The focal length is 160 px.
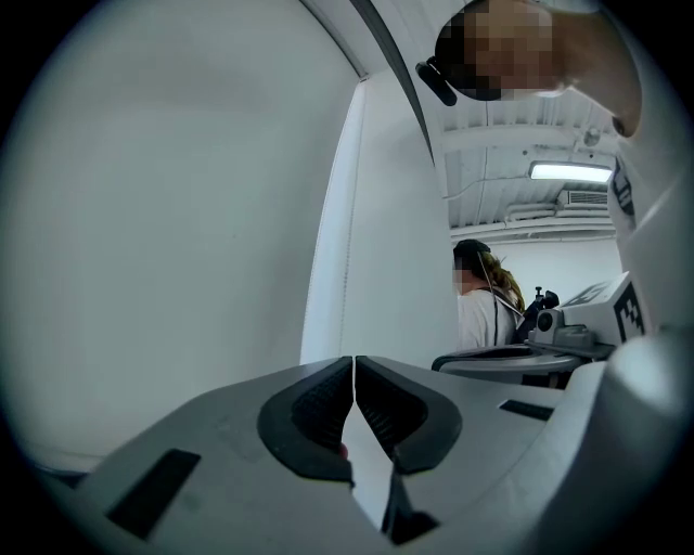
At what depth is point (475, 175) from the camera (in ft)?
4.777

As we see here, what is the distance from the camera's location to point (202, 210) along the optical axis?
13.3 cm

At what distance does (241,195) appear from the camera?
16.8 centimetres

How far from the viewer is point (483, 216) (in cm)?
208.5

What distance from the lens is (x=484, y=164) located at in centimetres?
128.5

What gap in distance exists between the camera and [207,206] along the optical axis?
13.7 centimetres

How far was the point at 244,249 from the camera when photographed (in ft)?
0.566

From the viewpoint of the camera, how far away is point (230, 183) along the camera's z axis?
0.513ft

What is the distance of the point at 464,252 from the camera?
2.007 ft
